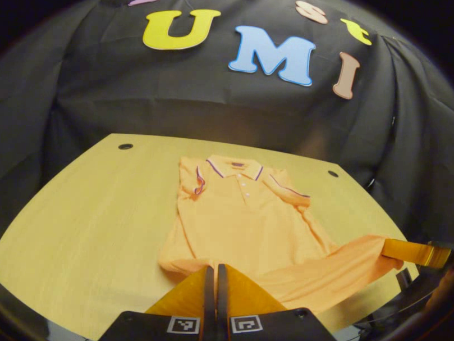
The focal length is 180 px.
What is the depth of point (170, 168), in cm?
55.0
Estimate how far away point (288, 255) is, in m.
0.312
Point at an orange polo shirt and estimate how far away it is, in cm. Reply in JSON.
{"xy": [248, 227], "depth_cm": 37.3}
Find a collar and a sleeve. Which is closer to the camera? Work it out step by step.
Collar: at (228, 167), depth ≈ 59.0 cm
Sleeve: at (278, 181), depth ≈ 52.9 cm
Compare the depths: 52.9 < 59.0
Answer: sleeve
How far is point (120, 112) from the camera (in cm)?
70.6
